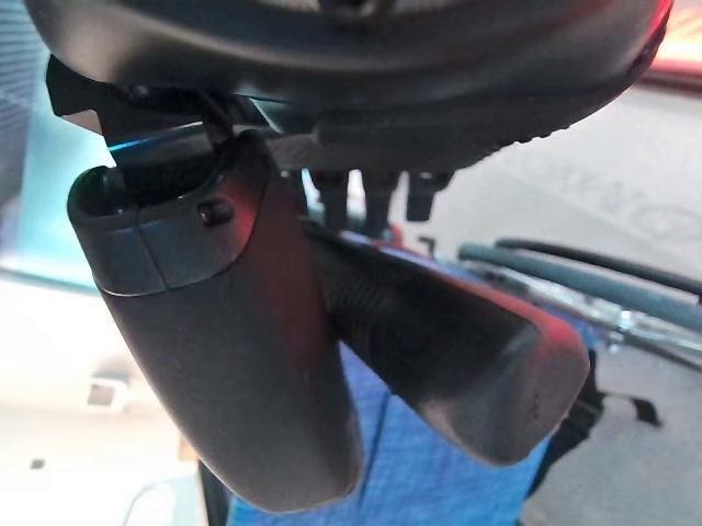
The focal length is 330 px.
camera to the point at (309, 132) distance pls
6.5 cm.
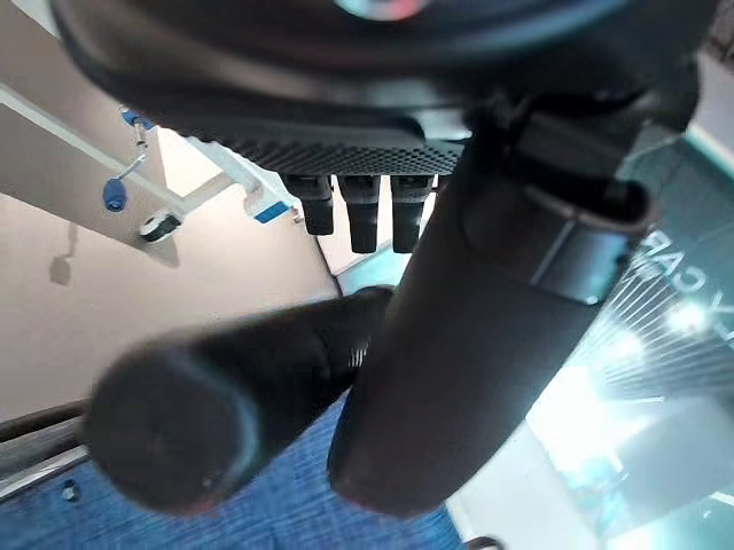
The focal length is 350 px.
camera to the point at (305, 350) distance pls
8.4 cm.
